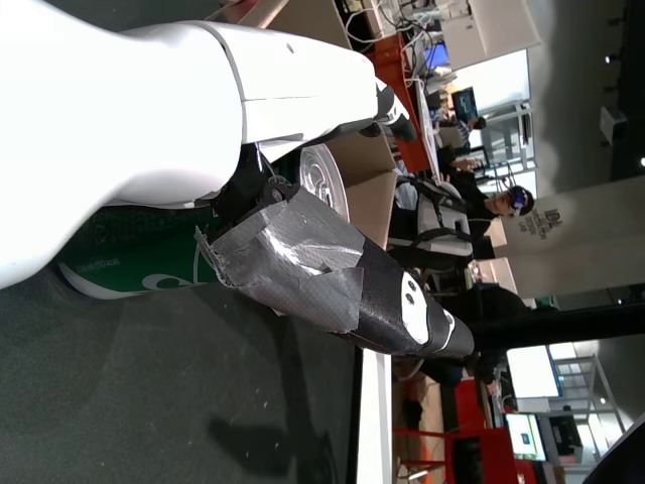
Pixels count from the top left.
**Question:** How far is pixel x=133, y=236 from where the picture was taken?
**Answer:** ~181 millimetres

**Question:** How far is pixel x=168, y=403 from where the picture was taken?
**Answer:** ~239 millimetres

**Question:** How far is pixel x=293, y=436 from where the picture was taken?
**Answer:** ~361 millimetres

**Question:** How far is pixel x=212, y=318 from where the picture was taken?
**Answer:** ~289 millimetres

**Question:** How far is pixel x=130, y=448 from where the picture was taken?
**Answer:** ~209 millimetres

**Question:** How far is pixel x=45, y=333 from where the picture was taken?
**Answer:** ~181 millimetres

